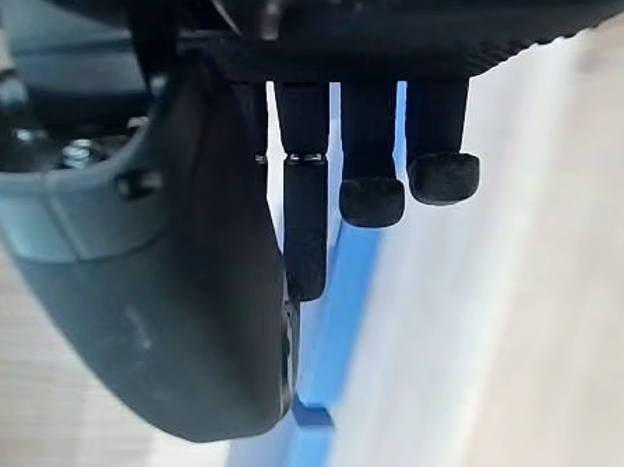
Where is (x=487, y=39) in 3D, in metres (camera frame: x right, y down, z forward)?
(0.028, -0.031, 0.063)

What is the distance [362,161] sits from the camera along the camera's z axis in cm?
13.3

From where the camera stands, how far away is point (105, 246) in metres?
0.046

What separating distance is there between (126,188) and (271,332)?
3.9 centimetres

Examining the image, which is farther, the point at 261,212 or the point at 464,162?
the point at 464,162

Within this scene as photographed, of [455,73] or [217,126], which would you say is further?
[455,73]

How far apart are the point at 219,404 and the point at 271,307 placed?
0.056 feet

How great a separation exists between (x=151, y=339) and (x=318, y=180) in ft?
0.280

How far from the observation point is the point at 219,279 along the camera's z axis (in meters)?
0.056

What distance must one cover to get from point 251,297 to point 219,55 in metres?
0.046

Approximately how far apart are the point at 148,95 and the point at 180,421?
0.052 metres

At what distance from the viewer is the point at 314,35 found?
60 mm

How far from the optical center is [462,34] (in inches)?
2.37

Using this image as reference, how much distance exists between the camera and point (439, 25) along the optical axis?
5.8cm

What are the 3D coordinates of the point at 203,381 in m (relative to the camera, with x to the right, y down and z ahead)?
(-0.016, 0.021, 0.064)

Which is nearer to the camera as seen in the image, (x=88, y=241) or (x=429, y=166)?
(x=88, y=241)

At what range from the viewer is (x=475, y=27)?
0.191ft

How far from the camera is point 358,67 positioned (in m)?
0.097

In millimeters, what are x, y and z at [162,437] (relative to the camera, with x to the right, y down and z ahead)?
(-153, 210, 466)

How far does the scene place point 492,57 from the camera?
0.085m

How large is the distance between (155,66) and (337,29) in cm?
2.6
